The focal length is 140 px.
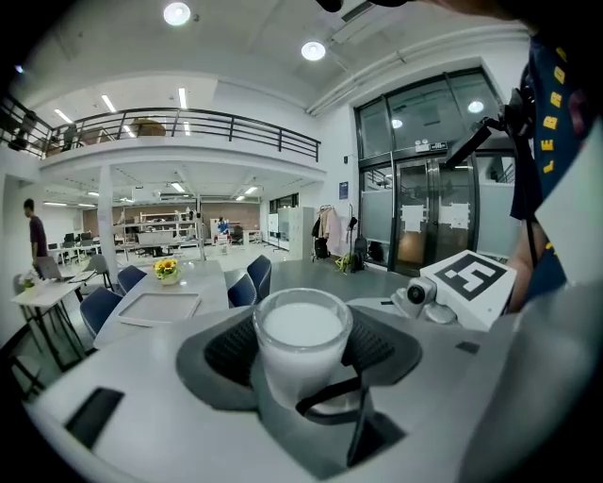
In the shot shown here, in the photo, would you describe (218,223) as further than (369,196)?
Yes

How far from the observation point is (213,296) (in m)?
0.695

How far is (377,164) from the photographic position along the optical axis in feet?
10.131

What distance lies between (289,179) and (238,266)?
3298 millimetres

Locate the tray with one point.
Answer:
(157, 307)

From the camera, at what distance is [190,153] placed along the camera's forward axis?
84.82 inches

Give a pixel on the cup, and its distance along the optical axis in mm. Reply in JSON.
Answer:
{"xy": [302, 341], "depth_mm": 66}

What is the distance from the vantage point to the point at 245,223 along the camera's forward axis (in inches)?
249.77

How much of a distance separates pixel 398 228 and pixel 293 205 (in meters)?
3.988

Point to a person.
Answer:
[37,236]

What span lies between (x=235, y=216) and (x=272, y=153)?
3.918 metres

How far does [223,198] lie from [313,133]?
4.530 metres

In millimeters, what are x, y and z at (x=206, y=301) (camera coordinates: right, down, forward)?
(-506, 333, 642)

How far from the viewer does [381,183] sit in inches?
123.91

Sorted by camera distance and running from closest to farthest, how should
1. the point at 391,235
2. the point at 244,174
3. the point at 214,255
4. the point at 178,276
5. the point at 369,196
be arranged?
1. the point at 178,276
2. the point at 391,235
3. the point at 369,196
4. the point at 244,174
5. the point at 214,255

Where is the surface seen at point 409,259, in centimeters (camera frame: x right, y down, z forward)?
(236.0, 45.6, 266.7)

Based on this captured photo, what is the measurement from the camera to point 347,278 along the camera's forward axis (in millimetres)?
2803

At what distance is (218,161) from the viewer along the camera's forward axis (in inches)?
98.76

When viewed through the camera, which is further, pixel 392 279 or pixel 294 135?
pixel 294 135

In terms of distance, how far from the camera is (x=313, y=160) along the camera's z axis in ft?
13.254
